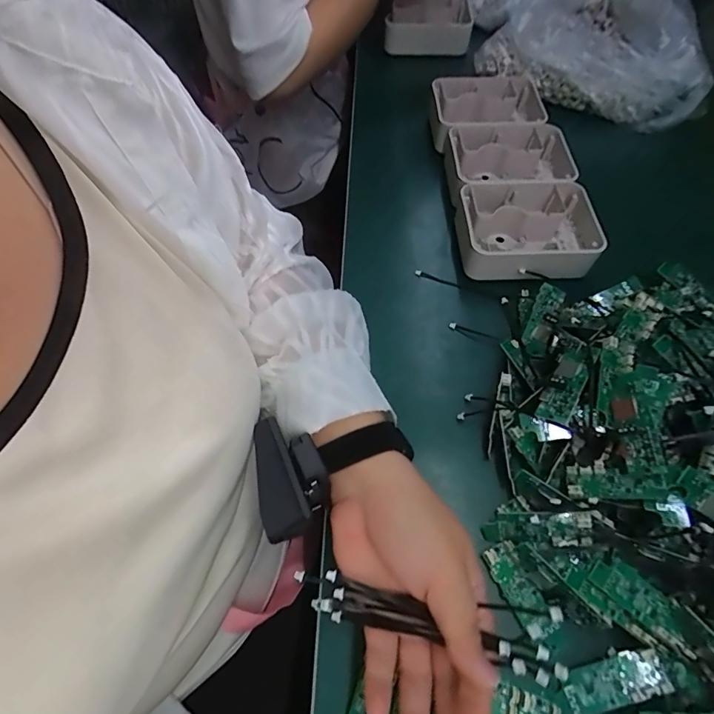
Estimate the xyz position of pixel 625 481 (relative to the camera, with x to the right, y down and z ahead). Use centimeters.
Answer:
(18.8, 8.7, 30.3)

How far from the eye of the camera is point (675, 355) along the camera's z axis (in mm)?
330

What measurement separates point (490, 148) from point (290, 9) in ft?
0.87

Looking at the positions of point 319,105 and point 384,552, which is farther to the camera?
point 319,105

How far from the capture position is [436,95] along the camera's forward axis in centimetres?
52.6

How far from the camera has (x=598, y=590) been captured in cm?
27.7

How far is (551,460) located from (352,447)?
0.16 meters

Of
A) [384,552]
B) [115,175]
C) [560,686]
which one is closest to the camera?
[115,175]

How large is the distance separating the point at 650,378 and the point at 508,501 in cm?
13.7

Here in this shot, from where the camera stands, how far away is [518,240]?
1.471 feet

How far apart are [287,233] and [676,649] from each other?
381mm

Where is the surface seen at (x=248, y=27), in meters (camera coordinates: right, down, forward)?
(-0.119, -0.360, 0.473)

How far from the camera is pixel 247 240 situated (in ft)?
1.01

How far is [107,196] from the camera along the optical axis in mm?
189

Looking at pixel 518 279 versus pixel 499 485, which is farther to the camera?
pixel 518 279

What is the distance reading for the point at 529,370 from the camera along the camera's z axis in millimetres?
362

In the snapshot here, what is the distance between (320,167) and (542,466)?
65.0 centimetres

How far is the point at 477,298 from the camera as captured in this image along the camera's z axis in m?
0.43

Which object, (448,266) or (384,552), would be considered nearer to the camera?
(384,552)

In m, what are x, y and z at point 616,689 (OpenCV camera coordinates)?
(0.159, 0.204, 0.265)

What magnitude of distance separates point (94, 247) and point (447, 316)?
30.7 cm

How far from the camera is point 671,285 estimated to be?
1.362 ft

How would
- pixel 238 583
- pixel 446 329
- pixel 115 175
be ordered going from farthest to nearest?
pixel 446 329
pixel 238 583
pixel 115 175
